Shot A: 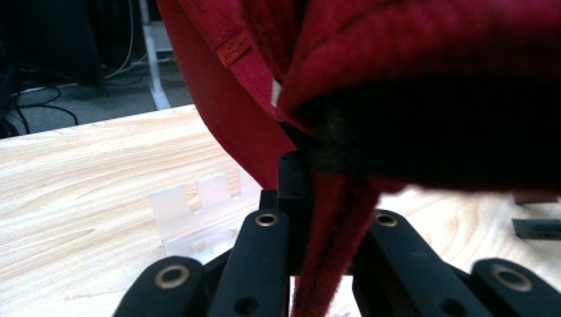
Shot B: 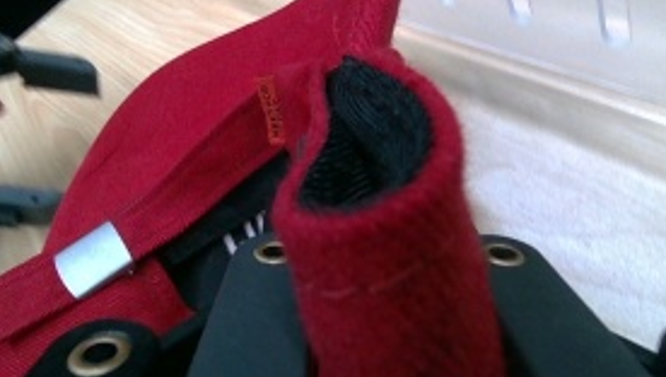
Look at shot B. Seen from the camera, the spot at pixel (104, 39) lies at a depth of 42.6 cm.
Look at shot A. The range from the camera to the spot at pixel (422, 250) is 6.4 cm.
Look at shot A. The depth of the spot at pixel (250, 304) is 5.1 cm.
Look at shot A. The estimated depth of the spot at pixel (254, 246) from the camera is 6.4 cm.
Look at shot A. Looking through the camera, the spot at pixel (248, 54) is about 14.4 cm away.
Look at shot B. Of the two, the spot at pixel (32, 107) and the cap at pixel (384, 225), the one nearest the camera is the cap at pixel (384, 225).
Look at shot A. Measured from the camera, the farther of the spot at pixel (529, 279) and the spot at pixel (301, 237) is the spot at pixel (301, 237).
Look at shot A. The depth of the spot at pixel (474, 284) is 5.8 cm.
